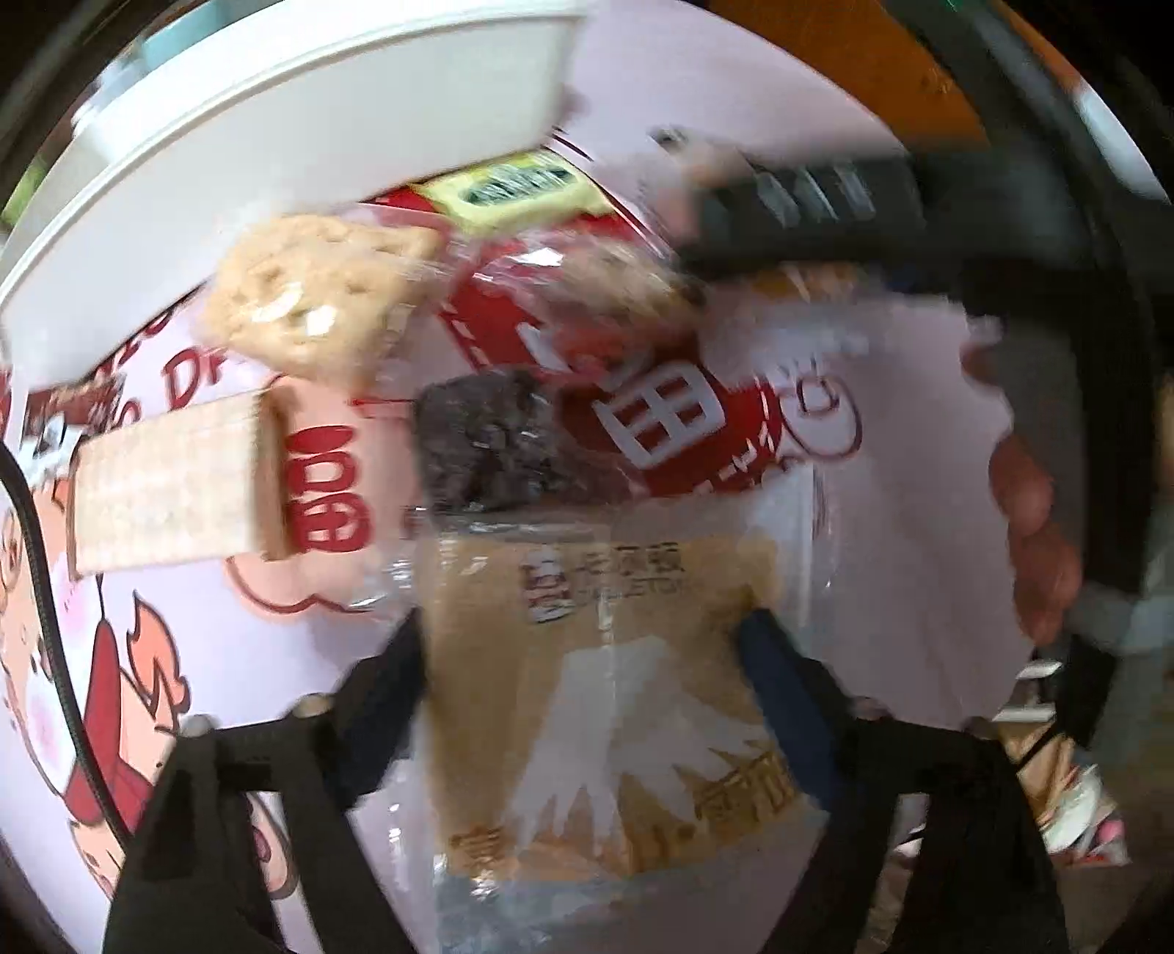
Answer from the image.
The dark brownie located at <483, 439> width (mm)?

Approximately 38 millimetres.

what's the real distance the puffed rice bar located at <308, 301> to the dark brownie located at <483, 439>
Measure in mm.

Approximately 73 millimetres.

